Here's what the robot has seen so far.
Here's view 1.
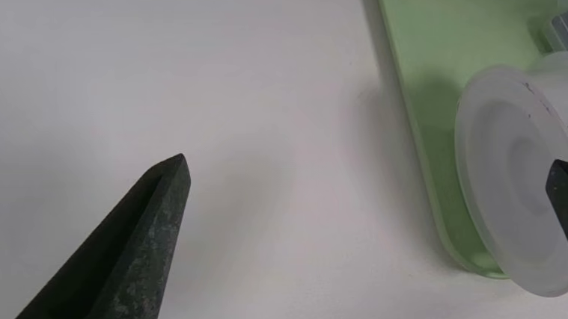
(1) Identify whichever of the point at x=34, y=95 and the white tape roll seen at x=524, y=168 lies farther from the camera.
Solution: the point at x=34, y=95
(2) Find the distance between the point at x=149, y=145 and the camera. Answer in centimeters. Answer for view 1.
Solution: 26.7 cm
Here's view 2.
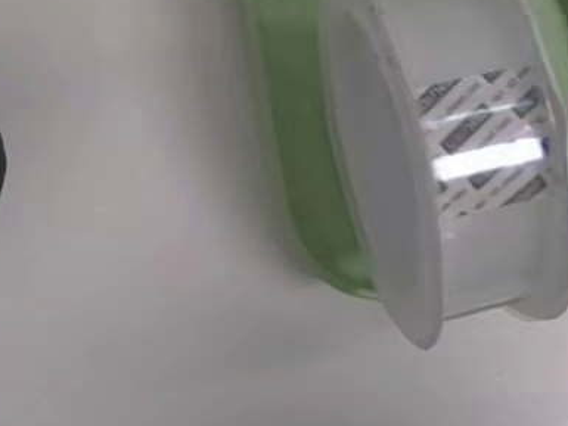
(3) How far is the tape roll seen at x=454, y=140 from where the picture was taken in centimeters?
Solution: 20.6 cm
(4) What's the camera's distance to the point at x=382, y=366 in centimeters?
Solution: 31.0 cm
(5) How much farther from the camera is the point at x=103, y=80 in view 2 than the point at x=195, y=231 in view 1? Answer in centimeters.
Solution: 4.0 cm
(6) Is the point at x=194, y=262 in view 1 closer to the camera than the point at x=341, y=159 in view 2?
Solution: yes
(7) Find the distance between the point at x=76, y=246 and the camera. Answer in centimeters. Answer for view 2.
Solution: 29.7 cm
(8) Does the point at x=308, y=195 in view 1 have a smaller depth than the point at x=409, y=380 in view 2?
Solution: yes
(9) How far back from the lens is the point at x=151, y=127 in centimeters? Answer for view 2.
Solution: 29.9 cm
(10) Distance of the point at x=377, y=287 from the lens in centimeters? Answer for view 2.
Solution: 28.5 cm
